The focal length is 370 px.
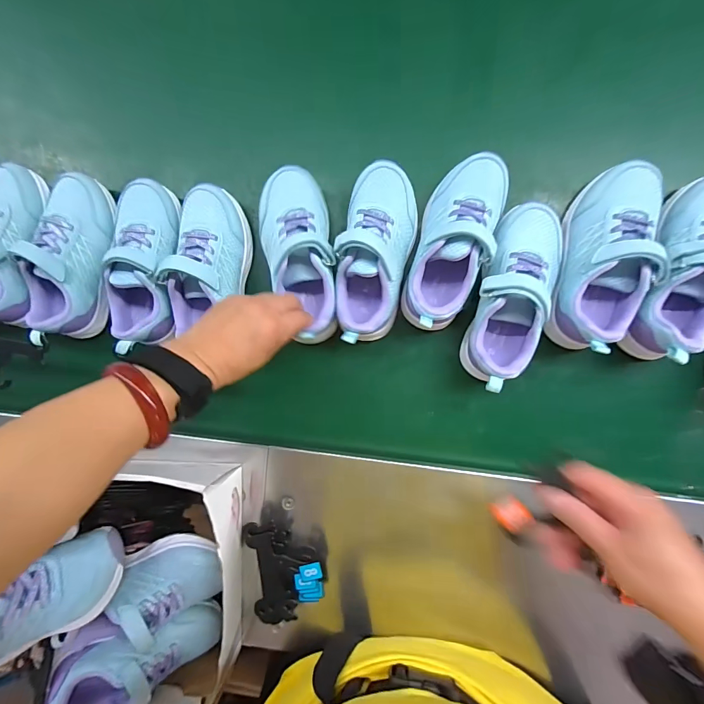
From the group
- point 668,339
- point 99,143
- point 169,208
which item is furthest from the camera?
point 99,143

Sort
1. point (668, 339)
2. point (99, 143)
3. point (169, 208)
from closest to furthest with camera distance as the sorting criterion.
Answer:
point (668, 339) → point (169, 208) → point (99, 143)

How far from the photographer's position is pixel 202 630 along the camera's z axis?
0.417m

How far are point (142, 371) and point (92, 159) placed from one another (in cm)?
37.4

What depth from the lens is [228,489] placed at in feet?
1.315

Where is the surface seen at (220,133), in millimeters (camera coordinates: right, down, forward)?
(-162, -268, 460)

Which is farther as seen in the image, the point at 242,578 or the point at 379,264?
the point at 242,578

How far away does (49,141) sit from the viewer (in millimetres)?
485

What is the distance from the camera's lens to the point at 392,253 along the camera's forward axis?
15.17 inches

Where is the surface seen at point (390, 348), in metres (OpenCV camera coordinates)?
(0.046, -0.004, 0.449)

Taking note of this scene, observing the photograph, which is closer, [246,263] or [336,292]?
[336,292]

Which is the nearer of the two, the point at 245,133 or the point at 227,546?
the point at 227,546

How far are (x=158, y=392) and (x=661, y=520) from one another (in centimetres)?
35.7

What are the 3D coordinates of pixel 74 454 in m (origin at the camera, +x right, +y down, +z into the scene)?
(-0.166, 0.061, 0.225)

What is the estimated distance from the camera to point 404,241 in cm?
40.1

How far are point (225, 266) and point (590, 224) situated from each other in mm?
384

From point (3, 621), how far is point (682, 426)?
2.238ft

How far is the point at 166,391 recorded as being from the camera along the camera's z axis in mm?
275

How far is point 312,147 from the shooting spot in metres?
0.479

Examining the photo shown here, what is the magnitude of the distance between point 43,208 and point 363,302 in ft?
1.279

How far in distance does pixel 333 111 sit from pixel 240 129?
12.0 centimetres

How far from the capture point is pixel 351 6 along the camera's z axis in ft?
1.447

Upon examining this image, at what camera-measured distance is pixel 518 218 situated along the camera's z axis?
15.03 inches
